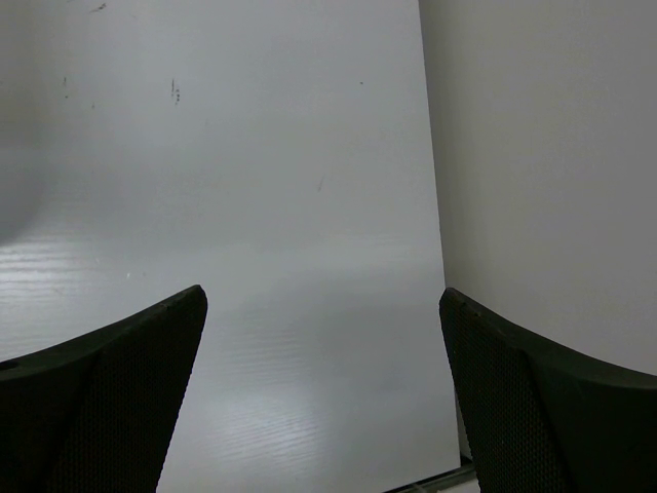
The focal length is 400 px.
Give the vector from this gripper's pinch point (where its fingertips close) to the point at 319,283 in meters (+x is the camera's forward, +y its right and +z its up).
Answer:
(0.184, -0.009, -0.014)

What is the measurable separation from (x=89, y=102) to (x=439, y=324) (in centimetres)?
33.4

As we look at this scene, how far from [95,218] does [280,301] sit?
143 millimetres

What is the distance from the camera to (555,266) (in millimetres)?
339

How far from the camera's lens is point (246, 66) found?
0.32m

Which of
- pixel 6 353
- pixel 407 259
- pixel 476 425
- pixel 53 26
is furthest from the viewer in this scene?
pixel 407 259

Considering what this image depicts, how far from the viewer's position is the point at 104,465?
0.281 ft

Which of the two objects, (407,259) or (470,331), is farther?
(407,259)

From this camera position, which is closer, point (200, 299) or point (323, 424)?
point (200, 299)

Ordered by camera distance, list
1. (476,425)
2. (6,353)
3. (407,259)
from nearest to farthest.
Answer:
(476,425) → (6,353) → (407,259)

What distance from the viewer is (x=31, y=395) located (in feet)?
0.21

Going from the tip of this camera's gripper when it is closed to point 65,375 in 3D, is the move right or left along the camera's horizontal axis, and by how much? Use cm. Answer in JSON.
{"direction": "left", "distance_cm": 4.4}

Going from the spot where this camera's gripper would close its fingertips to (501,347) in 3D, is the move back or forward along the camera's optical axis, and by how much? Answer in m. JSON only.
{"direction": "back", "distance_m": 0.058}

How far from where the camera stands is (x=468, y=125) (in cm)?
38.8

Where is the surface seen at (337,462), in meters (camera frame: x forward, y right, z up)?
(0.326, 0.000, -0.178)

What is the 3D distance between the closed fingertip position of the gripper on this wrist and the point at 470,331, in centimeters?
5.7

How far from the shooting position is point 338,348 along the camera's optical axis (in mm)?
334

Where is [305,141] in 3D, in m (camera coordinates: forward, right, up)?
(0.338, -0.027, 0.086)

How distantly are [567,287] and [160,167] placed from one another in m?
0.34

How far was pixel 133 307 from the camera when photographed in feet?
0.91

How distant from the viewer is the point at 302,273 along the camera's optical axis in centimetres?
32.8

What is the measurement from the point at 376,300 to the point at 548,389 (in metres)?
0.28

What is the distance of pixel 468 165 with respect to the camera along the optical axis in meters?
0.39

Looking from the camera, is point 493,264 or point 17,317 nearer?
point 17,317

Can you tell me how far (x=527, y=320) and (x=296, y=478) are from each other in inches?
9.27

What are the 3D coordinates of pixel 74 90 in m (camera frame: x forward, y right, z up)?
(0.275, -0.182, 0.105)

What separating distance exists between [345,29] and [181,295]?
12.51 inches
